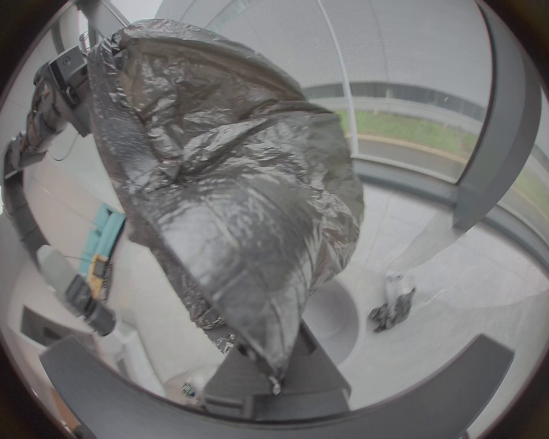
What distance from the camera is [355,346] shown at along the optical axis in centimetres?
16.7

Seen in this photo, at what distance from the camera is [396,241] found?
0.39 metres

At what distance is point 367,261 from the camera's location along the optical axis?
0.41 m

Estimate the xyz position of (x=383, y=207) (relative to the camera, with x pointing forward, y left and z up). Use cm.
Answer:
(45.8, -39.5, 4.5)

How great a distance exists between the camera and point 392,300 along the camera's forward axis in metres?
0.29

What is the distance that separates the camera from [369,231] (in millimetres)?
451

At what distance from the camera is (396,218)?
41.9 cm

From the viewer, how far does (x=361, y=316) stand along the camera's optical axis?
7.60 inches

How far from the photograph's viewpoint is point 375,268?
1.287 ft

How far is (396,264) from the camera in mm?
363

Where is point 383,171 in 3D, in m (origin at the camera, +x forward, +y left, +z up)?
(0.468, -0.418, 0.187)

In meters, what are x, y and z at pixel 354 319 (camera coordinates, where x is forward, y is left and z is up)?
(0.199, -0.135, -0.166)
